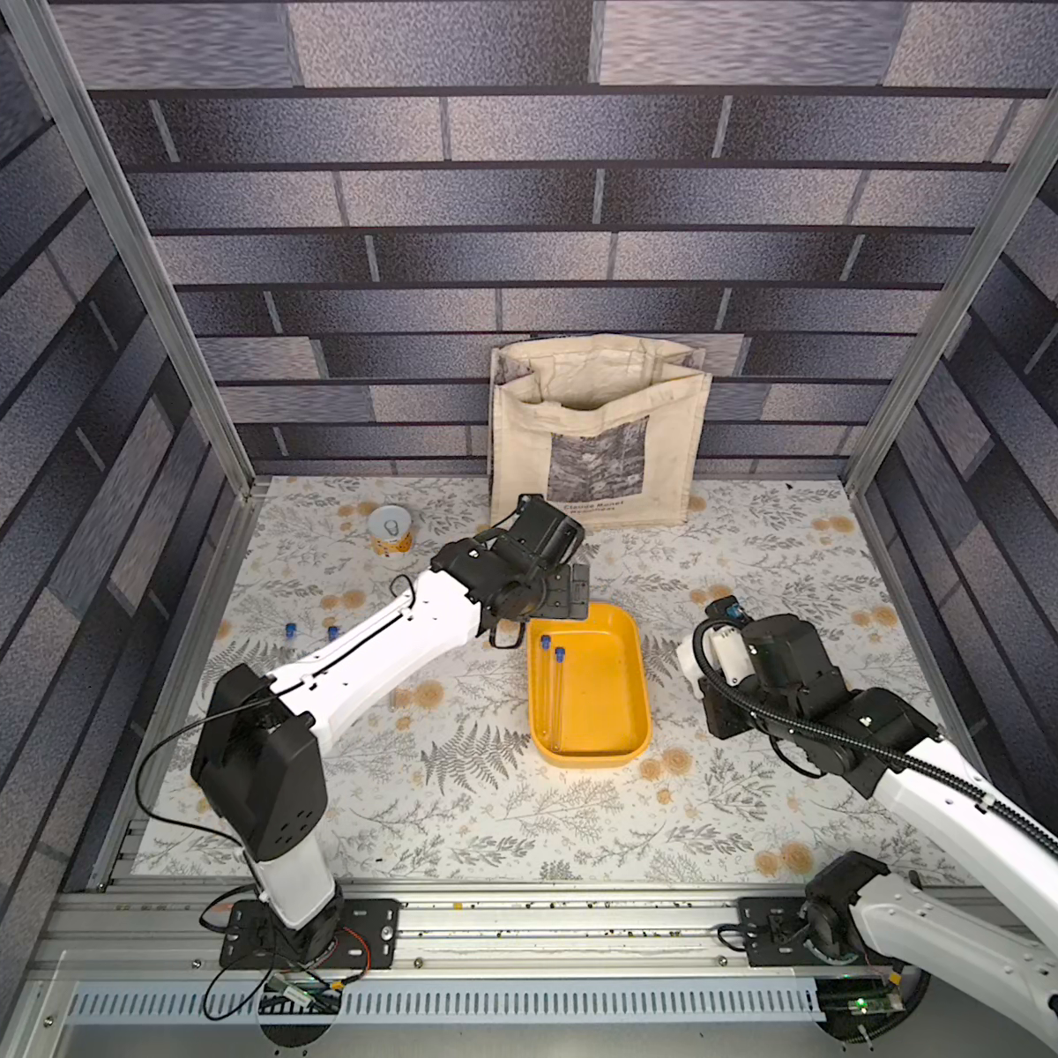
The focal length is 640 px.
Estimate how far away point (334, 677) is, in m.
0.483
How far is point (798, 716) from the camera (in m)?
0.606
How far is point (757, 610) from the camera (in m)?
1.052
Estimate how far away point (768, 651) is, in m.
0.609
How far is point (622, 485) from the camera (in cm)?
107.2
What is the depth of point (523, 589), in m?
0.604
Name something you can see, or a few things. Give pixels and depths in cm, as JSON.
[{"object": "beige canvas tote bag", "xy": [595, 431], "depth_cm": 95.0}]
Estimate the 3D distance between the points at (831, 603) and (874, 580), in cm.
9.6
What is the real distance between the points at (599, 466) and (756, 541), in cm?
34.0
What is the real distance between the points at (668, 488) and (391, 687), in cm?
73.3
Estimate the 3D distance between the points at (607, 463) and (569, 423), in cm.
12.4
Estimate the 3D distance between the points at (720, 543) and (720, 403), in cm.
25.2
